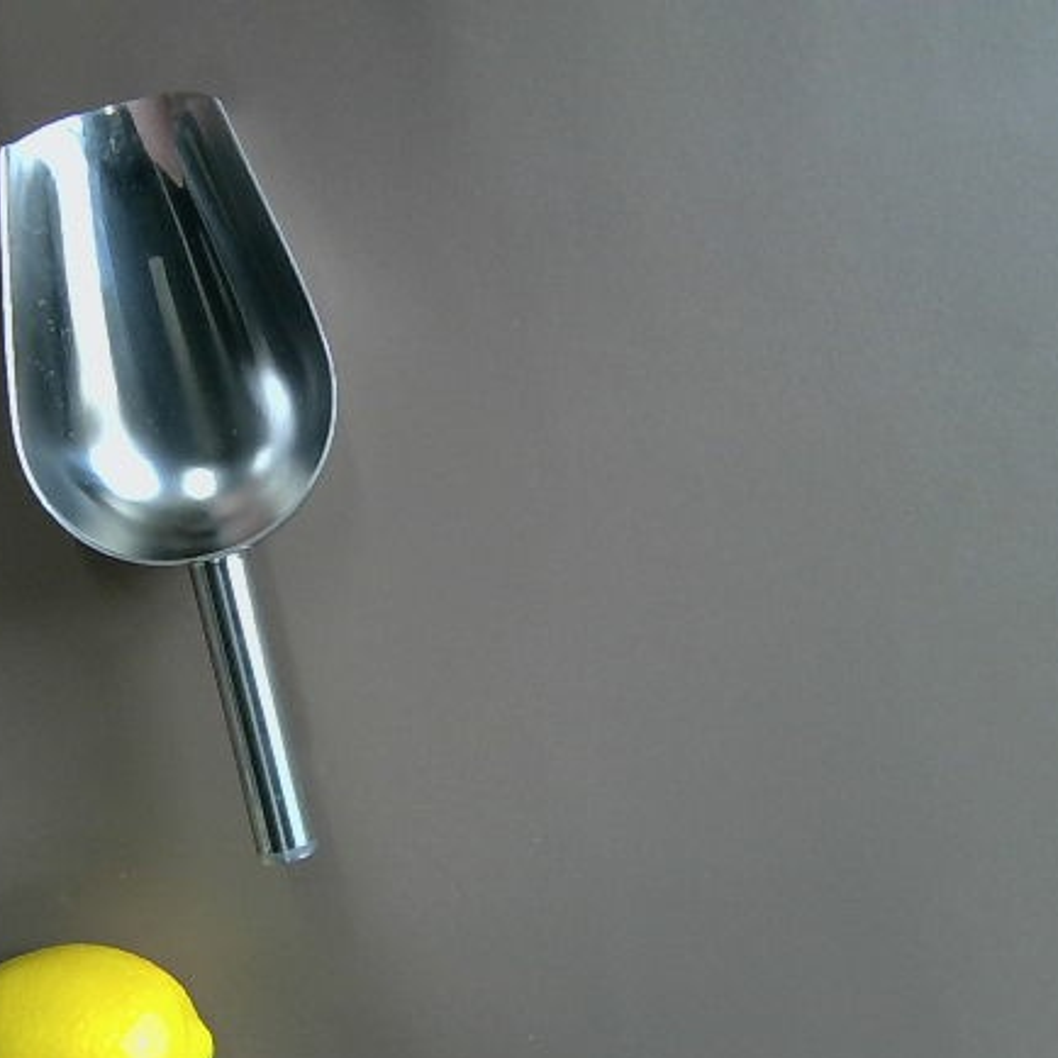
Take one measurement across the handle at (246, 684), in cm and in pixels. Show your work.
Actual size ≈ 9.4 cm
Edges: (216, 559), (290, 862)
Size in pixels = √((290 − 216)² + (862 − 559)²) = 312 px
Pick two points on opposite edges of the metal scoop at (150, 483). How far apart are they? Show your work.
Actual size ≈ 8.4 cm
Edges: (37, 492), (319, 471)
Size in pixels = √((319 − 37)² + (492 − 471)²) = 283 px
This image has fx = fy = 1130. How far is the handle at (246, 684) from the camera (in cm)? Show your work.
Depth = focal length × actual size / size in pixels = 1130 × 9.4 / 312 = 34.0 cm
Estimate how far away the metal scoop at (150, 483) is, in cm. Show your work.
Depth = focal length × actual size / size in pixels = 1130 × 8.4 / 283 = 33.5 cm
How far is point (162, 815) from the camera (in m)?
0.400
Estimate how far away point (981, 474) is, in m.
0.381
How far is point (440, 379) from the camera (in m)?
0.373
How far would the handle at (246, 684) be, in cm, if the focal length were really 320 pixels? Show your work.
Depth = focal length × actual size / size in pixels = 320 × 9.4 / 312 = 9.6 cm
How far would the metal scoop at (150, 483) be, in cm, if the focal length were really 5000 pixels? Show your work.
Depth = focal length × actual size / size in pixels = 5000 × 8.4 / 283 = 148.4 cm
